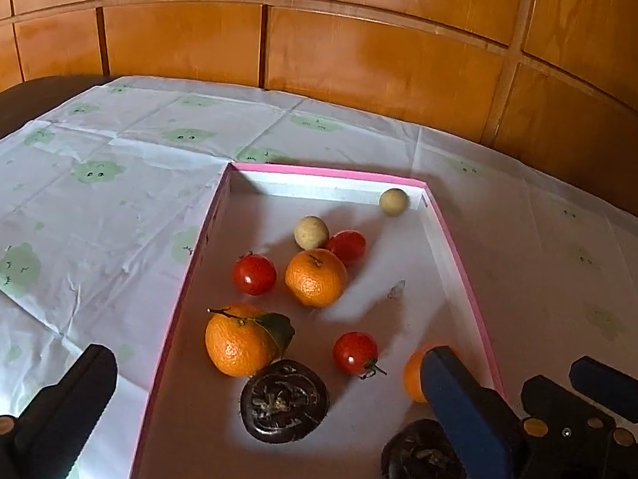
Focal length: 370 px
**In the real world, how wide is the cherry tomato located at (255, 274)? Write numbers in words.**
one inch

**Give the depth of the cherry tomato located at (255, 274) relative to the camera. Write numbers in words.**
nine inches

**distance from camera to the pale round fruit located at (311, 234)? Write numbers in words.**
eleven inches

